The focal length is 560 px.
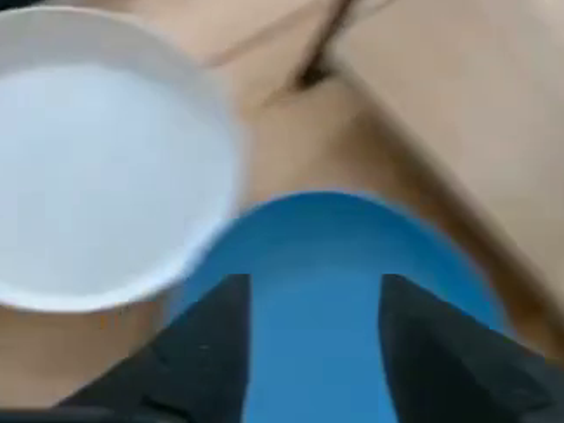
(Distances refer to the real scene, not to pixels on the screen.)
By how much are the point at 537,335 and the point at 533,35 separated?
218 millimetres

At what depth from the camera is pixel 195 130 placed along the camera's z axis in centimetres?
35.1

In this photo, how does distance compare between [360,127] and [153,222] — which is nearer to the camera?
[153,222]

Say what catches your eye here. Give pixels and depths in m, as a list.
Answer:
- white plate (59, 155): 0.317 m

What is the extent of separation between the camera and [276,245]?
1.069 feet

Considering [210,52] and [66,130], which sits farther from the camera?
[210,52]

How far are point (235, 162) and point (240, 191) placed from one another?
0.02 m

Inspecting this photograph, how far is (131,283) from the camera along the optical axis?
0.980 ft

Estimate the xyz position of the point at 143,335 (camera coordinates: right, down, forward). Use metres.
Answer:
(-0.073, 0.065, 0.294)

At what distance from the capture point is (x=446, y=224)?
0.38 meters

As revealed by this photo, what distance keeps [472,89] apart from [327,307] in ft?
0.59

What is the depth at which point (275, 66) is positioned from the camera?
39.0 cm

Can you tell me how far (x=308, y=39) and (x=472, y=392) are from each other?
0.37 metres

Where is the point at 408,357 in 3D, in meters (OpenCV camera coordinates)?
(0.020, 0.023, 0.088)

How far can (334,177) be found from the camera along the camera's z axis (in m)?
0.37

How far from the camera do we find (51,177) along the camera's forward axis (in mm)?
310

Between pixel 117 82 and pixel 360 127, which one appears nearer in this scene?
pixel 117 82

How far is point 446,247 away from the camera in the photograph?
1.121ft
